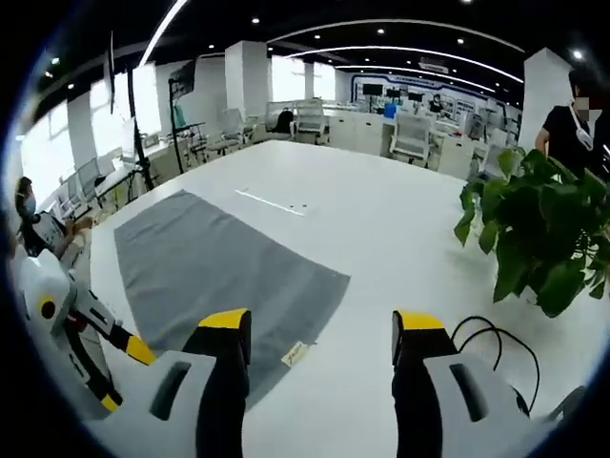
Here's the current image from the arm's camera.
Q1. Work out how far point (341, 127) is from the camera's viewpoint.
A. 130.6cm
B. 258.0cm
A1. B

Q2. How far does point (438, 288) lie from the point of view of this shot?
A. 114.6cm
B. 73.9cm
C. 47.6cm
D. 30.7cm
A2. D

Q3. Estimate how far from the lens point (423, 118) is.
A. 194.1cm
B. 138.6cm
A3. A

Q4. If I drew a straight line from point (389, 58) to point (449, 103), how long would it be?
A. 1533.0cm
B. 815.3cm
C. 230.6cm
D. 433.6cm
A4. C

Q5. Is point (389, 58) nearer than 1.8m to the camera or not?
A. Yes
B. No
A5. B

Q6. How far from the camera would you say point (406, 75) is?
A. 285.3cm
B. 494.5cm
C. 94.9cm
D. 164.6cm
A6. B

